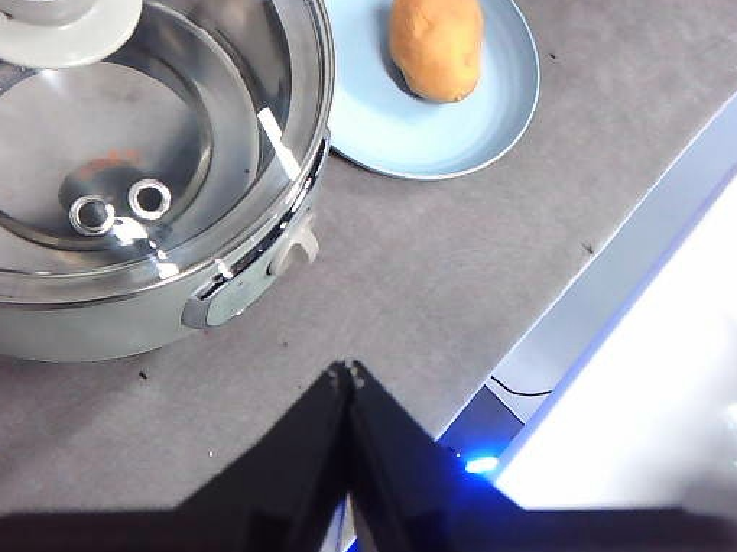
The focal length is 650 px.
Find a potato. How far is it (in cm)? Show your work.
Location: (437, 15)
Endpoints: (389, 34), (481, 34)
Size in pixels = 481 − 389 = 92 px
True size ≈ 6.3 cm
Depth = focal length × true size ÷ size in pixels = 650 × 6.3 ÷ 92 = 44.5 cm
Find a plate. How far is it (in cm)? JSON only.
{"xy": [395, 133], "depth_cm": 46.2}
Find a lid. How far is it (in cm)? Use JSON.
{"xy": [98, 178], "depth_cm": 36.4}
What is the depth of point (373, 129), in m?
0.46
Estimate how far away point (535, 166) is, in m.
0.48
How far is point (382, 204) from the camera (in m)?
0.45
